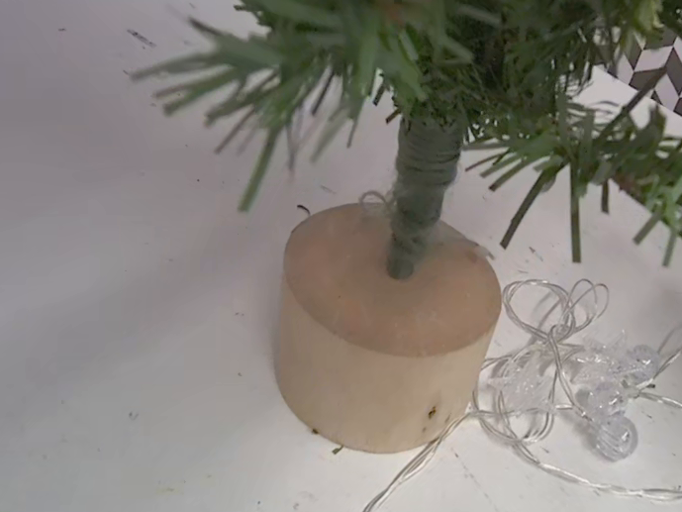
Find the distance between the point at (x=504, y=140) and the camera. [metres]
0.143 m.
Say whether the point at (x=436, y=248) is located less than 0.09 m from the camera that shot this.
No.
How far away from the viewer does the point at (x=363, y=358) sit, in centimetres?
21.1 cm.
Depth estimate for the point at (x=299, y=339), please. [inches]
8.9 in.
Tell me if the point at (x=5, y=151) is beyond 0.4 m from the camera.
No.
